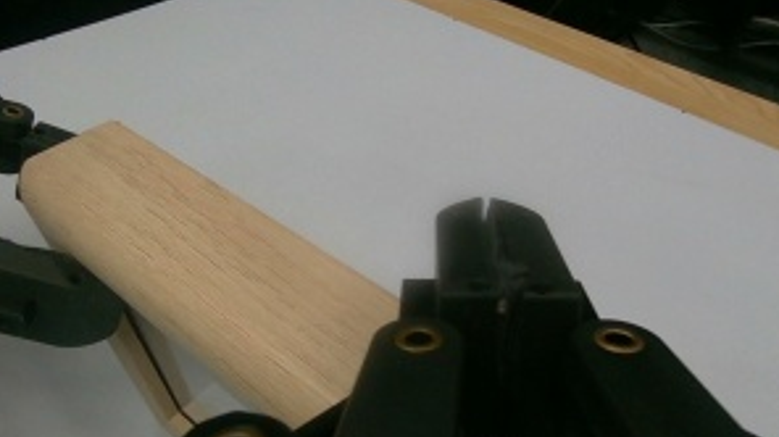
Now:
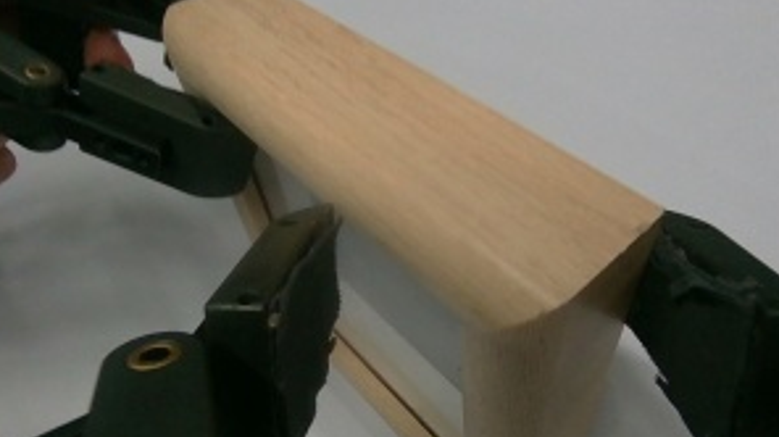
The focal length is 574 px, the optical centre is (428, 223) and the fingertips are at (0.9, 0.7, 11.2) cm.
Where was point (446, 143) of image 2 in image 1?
[311, 308]
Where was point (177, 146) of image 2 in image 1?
[42, 305]
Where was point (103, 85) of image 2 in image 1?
out of view
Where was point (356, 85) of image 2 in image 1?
[224, 248]
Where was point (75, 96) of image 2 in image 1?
out of view
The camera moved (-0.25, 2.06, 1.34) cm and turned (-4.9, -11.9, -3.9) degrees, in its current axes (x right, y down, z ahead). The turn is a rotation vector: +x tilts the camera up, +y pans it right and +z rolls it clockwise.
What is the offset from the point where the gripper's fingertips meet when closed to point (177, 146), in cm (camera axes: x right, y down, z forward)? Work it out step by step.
Same point in image 1: (42, 305)
Lens distortion: small
Without the rotation = (42, 305) rotated by (4.9, 11.9, 3.9) degrees = (195, 230)
Disparity in y = 230 - 146 = 84 px
Pixels from centre = 230 - 223 = 7 px
Depth = (focal length * move down - pixels from centre * move ahead) / disparity = (574 * 2.06 - 7 * 1.34) / 84 = (1182.44 - 9.38) / 84 = 1173.06 / 84 = 14.0 cm
Right of the camera = (x - centre x) * depth / focal length = (177 - 428) * 14.0 / 574 = -6.1 cm
Down from the camera = (y - centre y) * depth / focal length = (146 - 223) * 14.0 / 574 = -1.9 cm
From the fingertips = (right, down, depth) - fingertips = (-6.1, -1.9, 14.0) - (0.9, 0.7, 11.2) = (-7.0, -2.6, 2.8) cm
If I closed now, would that point be between the fingertips? no
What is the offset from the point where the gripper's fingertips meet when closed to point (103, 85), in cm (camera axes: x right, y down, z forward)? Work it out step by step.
Same point in image 1: out of view, so can't triangulate
Estimated depth ~ 12.8 cm
Right of the camera = (x - centre x) * depth / focal length = (103 - 428) * 12.8 / 574 = -7.2 cm
Down from the camera = (y - centre y) * depth / focal length = (85 - 223) * 12.8 / 574 = -3.1 cm
From the fingertips = (right, down, depth) - fingertips = (-7.2, -3.1, 12.8) - (0.9, 0.7, 11.2) = (-8.1, -3.8, 1.6) cm
If I closed now, would that point be between the fingertips? no
